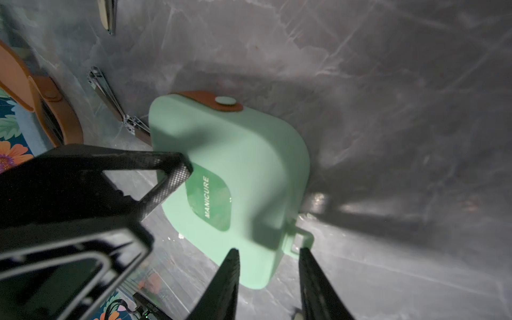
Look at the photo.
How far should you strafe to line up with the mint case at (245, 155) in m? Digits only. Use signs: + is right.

-0.007

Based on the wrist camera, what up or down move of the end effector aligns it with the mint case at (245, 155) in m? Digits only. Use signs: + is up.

0.052

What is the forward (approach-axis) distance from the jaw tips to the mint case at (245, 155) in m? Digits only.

0.011

